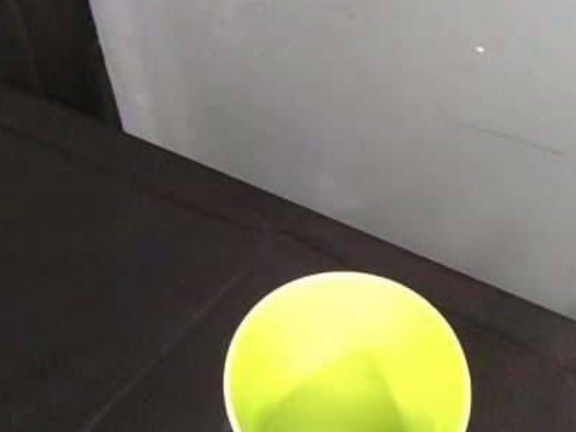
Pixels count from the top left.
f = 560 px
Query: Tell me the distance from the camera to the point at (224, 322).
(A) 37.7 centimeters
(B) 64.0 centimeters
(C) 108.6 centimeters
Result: A
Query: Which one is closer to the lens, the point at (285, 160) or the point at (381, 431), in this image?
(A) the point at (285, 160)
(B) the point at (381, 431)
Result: B
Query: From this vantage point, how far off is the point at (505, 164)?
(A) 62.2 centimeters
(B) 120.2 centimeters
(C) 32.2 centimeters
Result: A
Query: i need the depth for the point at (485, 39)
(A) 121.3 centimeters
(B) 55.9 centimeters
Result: B
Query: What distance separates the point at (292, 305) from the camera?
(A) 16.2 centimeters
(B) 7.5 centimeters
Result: A
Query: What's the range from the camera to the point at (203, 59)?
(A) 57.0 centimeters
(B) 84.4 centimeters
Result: B
